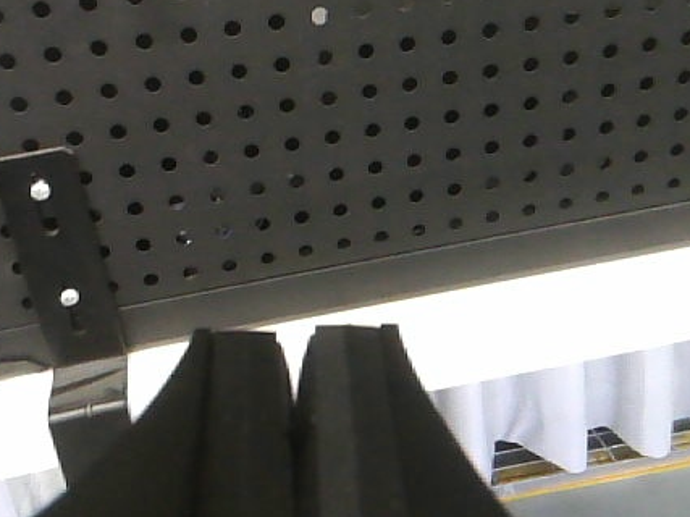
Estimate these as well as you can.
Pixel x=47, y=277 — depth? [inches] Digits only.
11.9
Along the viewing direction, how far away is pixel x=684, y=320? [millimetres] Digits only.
357
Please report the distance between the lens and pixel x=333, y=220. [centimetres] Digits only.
32.2
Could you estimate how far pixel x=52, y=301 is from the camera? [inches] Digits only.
12.1
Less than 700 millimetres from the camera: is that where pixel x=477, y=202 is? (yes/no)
yes
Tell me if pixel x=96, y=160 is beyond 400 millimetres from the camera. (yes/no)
no
